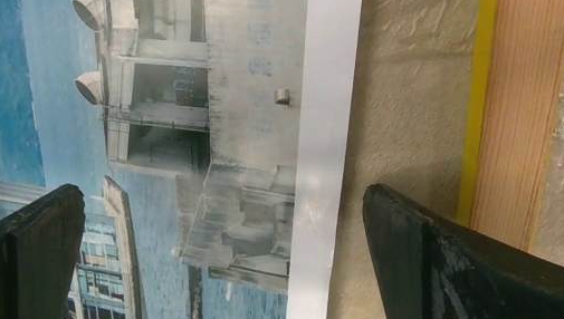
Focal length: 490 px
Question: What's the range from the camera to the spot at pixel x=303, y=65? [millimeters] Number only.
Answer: 139

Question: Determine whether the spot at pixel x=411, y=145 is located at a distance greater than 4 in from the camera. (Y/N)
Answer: Y

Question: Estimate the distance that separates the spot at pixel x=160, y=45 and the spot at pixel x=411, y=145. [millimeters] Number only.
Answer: 81

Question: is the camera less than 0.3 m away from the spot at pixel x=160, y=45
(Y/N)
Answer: Y

